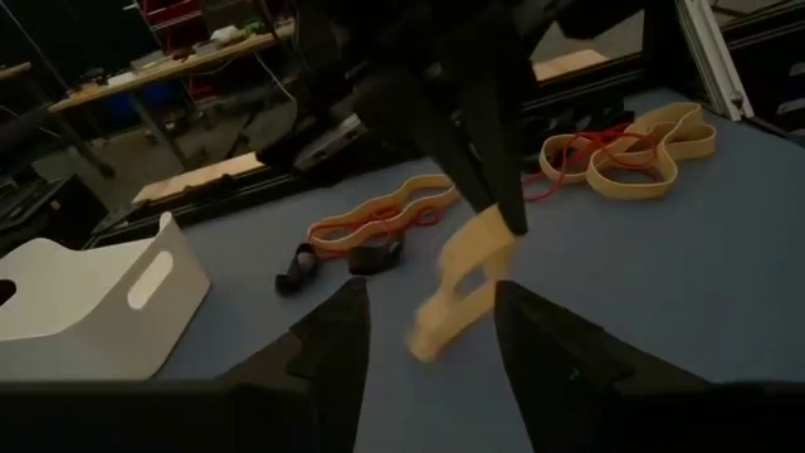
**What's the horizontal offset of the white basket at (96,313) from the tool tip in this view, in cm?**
left 22.7 centimeters

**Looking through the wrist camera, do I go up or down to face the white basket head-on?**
down

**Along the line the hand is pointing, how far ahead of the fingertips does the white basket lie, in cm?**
roughly 14.8 centimeters

